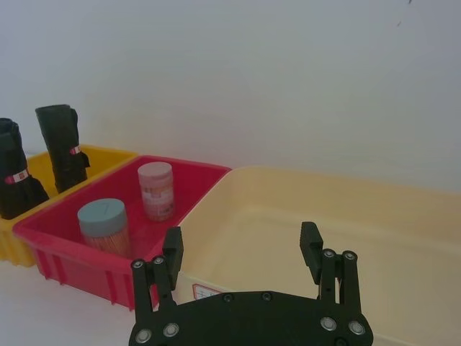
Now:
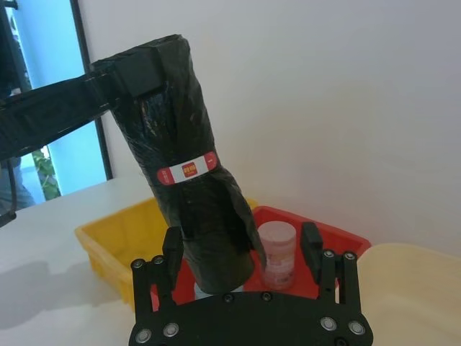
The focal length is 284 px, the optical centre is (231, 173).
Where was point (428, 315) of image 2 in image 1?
[275, 215]
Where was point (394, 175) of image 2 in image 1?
[247, 115]
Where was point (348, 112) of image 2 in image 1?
[208, 64]
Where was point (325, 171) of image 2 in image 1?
[195, 118]
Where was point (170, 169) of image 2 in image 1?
moved
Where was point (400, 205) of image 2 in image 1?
[254, 139]
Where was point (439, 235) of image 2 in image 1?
[281, 159]
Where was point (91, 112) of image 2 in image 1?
moved
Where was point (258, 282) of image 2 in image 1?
[144, 218]
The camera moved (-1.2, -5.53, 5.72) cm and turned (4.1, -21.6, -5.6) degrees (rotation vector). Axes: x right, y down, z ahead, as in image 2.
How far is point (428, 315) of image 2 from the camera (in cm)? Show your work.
Match in image 1: (275, 215)
Lens distortion: small
With the camera's turn undone = (275, 215) rotated by (-4.1, 21.6, 5.6) degrees = (393, 254)
Disparity in y = 254 - 315 = -61 px
Pixels from centre = 254 - 173 = 81 px
Depth = (focal length × move down - pixels from centre × move ahead) / disparity = (284 × (-5.53) - 81 × 5.72) / (-61) = (-1570.52 - 463.32) / (-61) = -2033.84 / (-61) = 33.3 cm
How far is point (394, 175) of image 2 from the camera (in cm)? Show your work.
Match in image 1: (247, 115)
Lens distortion: small
With the camera's turn undone = (247, 115) rotated by (-4.1, 21.6, 5.6) degrees = (367, 139)
Disparity in y = 139 - 175 = -36 px
Pixels from centre = 139 - 173 = -34 px
Depth = (focal length × move down - pixels from centre × move ahead) / disparity = (284 × (-5.53) - (-34) × 5.72) / (-36) = (-1570.52 - (-194.48)) / (-36) = -1376.04 / (-36) = 38.2 cm
